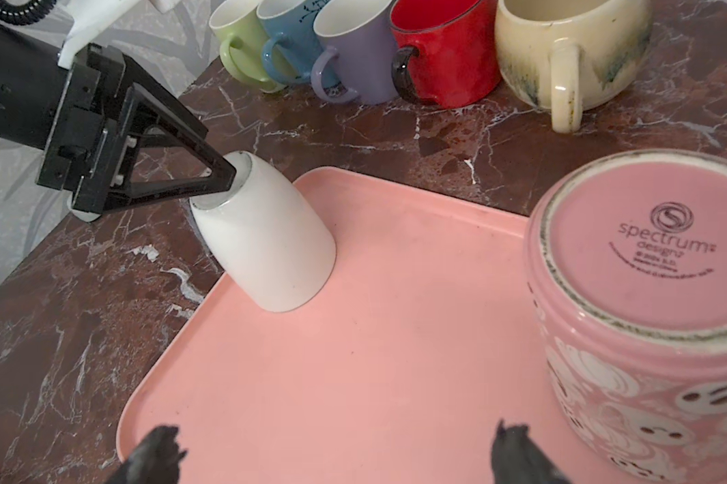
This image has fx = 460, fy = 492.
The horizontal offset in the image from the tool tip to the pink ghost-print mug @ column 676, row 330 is 10.2 cm right.
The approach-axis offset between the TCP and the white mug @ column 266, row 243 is 20.8 cm.
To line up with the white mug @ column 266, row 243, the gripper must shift left.
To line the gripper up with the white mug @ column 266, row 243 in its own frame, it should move 4.7 cm left and 9.0 cm down.
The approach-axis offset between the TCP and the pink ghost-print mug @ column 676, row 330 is 4.3 cm.
